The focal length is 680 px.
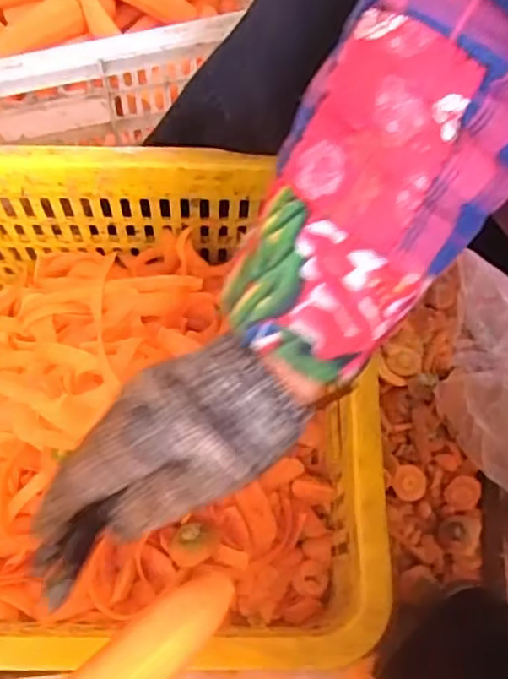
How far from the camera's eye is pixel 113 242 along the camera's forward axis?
0.62 meters

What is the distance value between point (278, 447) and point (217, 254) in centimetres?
37.1

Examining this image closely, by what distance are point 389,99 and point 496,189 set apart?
0.210ft

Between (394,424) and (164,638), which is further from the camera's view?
(394,424)

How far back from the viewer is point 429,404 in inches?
29.50

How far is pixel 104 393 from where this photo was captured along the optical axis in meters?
0.48

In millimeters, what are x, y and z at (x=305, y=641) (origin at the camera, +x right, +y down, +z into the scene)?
(29, 183, 402)

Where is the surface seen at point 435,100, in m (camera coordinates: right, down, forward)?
(0.070, -0.092, 0.278)

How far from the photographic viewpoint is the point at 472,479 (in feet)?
2.35

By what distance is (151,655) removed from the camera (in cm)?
27.2

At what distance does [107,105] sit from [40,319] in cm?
21.5

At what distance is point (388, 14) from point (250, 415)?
171 mm

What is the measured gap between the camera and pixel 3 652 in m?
0.39

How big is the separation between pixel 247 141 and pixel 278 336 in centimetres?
25.9

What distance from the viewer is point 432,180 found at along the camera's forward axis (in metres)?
0.28

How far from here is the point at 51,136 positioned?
0.66 metres

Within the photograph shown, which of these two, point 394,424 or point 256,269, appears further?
point 394,424

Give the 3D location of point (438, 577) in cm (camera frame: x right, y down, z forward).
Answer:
(18.4, 24.5, 69.4)

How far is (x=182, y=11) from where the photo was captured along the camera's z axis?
2.759 feet

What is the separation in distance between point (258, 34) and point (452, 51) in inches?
7.93
